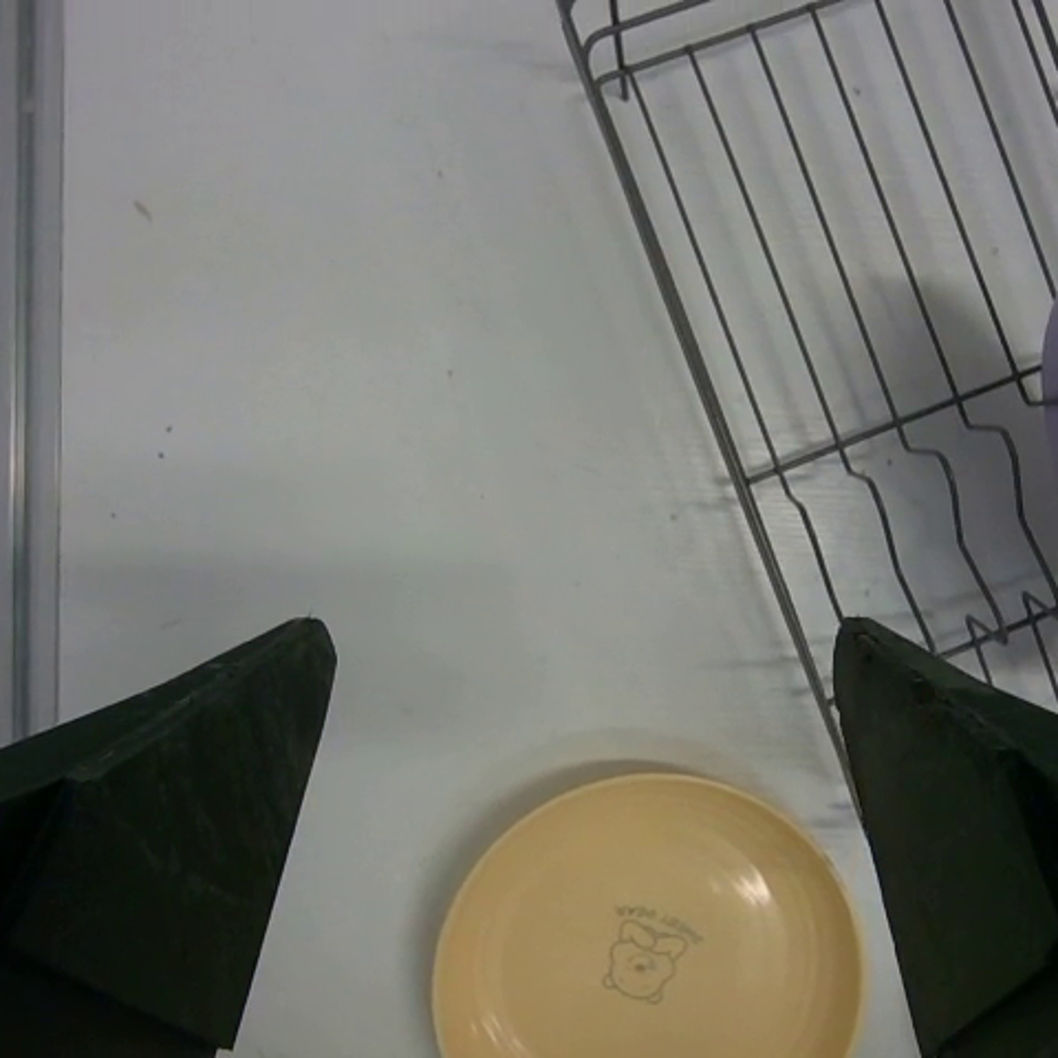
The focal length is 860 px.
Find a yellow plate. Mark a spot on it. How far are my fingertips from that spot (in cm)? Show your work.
Where the fingertips would meet: at (576, 636), depth ≈ 14.9 cm
Yellow plate: at (651, 915), depth ≈ 40.8 cm
Forward = object depth - fingertip depth = 40.8 - 14.9 = 25.9 cm
Right of the fingertips ≈ 2.5 cm
Down from the fingertips ≈ 16.2 cm
Straight-line distance = sqrt(forward^2 + right^2 + down^2) = sqrt(25.9^2 + 2.5^2 + 16.2^2) = 30.7 cm
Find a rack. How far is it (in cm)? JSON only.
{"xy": [865, 181], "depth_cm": 41.0}
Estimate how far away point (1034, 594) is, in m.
0.417
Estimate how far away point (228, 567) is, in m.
0.398
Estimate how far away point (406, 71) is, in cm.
39.7
